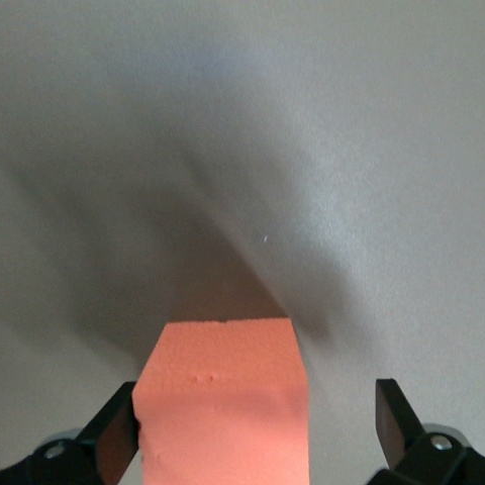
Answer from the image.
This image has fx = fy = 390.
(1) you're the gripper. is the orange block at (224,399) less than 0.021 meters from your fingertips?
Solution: No.
